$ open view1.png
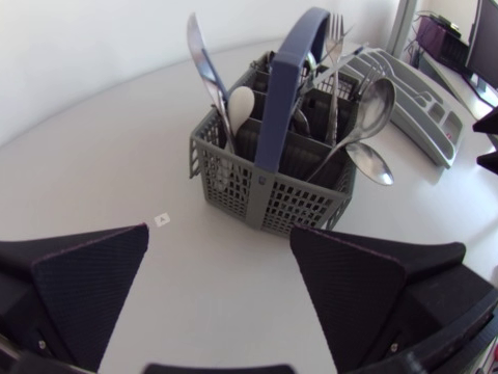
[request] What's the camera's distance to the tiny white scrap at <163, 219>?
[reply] 11.1 inches
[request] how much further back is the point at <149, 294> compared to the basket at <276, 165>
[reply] 1.7 inches
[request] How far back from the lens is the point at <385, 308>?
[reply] 1.9 inches
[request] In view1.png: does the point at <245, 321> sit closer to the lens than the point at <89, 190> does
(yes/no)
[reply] yes
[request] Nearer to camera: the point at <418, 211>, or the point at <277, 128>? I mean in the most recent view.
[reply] the point at <277, 128>
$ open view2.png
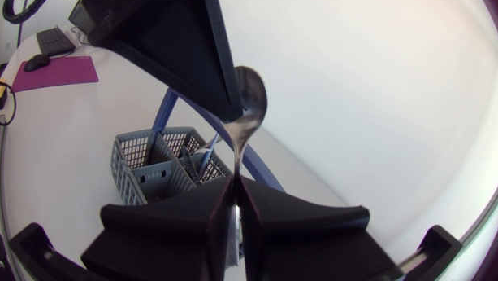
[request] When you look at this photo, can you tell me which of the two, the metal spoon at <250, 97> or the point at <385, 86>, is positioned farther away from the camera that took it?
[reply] the point at <385, 86>
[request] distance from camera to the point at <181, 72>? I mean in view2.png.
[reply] 2.7 inches
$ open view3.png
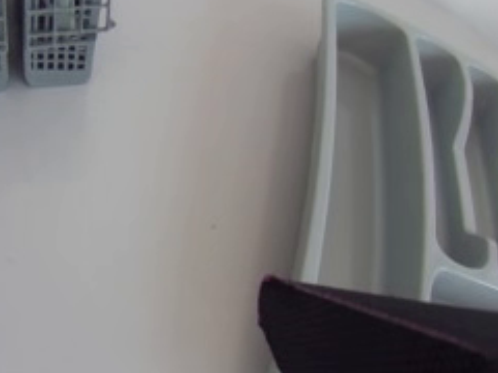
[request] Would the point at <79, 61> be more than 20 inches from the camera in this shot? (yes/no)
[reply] no
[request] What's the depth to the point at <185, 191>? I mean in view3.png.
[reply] 11.9 inches
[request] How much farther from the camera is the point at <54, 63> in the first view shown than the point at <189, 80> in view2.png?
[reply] 9.4 inches
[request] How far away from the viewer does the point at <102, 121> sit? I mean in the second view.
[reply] 13.7 inches
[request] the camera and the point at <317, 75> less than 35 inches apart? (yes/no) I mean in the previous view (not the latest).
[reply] yes
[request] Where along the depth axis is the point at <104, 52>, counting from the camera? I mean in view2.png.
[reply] 23.3 inches
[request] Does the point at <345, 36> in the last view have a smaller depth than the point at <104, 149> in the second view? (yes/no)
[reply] no
